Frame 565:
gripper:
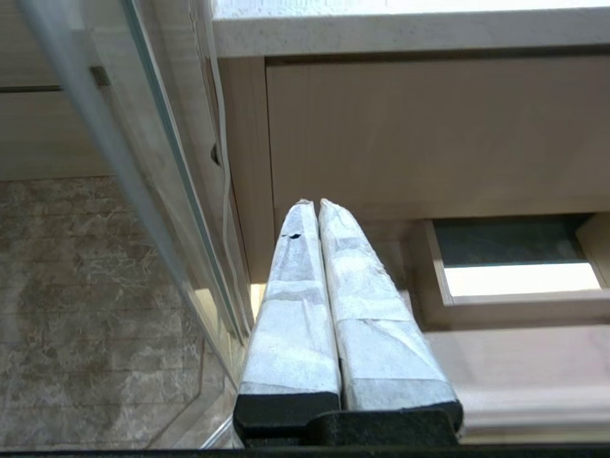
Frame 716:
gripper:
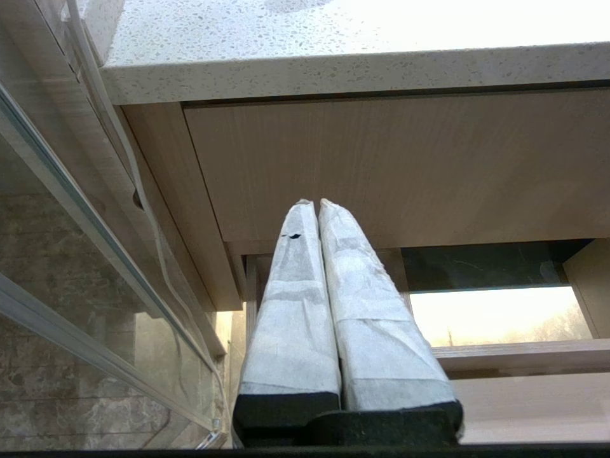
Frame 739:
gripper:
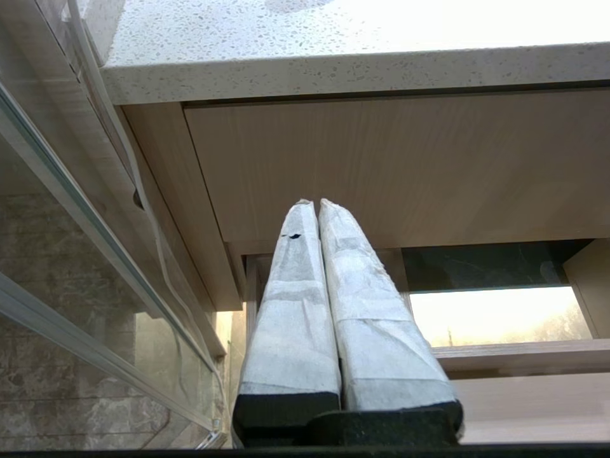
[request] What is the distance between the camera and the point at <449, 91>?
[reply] approximately 15.9 inches
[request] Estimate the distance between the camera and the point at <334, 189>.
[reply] approximately 20.6 inches
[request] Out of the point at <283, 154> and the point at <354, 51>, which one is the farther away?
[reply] the point at <283, 154>
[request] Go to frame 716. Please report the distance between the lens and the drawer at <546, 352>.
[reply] approximately 26.5 inches
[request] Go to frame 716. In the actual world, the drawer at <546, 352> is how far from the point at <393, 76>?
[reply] approximately 21.6 inches
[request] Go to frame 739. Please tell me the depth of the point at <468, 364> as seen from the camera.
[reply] approximately 28.0 inches
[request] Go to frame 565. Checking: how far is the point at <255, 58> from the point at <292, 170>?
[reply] approximately 7.4 inches
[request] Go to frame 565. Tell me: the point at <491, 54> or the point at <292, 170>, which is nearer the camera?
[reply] the point at <491, 54>
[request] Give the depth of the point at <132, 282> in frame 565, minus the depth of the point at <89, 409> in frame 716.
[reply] 6.2 inches
